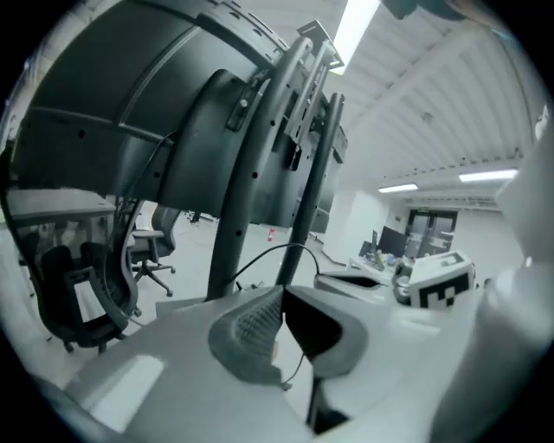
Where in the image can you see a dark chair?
(61, 294)

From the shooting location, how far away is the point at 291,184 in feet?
1.280

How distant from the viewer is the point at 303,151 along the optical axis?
1.302 ft

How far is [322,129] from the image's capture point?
341 millimetres

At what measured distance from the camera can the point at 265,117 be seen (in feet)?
0.576

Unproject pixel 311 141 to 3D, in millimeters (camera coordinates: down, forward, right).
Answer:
(-273, 399, 106)

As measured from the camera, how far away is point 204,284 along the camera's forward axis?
126.7cm

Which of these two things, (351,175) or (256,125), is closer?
(256,125)

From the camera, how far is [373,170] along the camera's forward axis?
282.1 centimetres

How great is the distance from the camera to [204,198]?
0.224 meters

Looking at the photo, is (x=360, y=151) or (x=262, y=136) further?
(x=360, y=151)

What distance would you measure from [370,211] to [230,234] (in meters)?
4.098

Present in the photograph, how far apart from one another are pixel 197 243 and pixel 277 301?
2.558 m

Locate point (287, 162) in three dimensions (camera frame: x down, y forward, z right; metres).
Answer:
(-0.169, 0.355, 0.022)

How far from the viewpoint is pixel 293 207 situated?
42.5cm

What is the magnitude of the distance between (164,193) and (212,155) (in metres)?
0.110

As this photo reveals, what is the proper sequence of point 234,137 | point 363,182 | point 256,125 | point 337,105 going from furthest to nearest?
point 363,182
point 337,105
point 234,137
point 256,125

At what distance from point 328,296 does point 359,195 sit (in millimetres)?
3934
